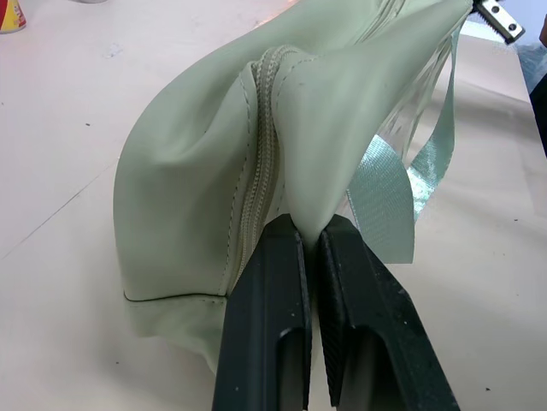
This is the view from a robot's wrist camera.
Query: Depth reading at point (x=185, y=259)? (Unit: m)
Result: 0.12 m
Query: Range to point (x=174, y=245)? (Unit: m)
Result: 0.11 m
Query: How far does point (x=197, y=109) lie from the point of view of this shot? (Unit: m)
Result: 0.10 m
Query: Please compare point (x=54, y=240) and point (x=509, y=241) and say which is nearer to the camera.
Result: Point (x=54, y=240)
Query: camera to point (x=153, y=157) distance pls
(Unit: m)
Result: 0.10 m
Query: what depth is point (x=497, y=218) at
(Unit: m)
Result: 0.29 m
